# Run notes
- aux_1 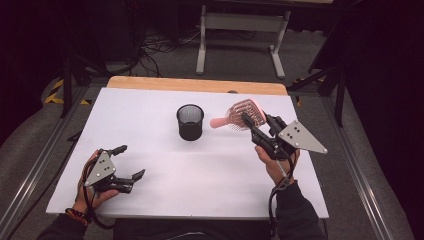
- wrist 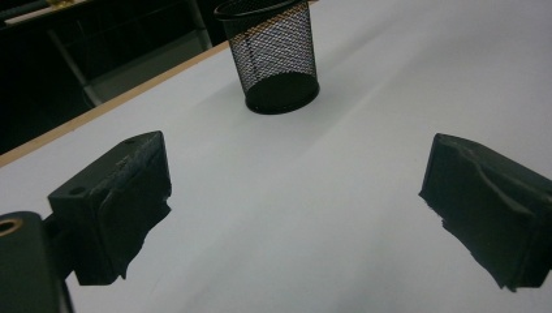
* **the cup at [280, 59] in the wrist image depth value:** 257 millimeters.
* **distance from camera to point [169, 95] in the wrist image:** 386 millimeters.
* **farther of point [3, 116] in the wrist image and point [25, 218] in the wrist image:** Point [3, 116] in the wrist image.
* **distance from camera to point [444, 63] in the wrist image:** 302 millimeters.
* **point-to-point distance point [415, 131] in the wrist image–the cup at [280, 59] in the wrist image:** 132 millimeters.
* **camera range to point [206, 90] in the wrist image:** 374 millimeters.
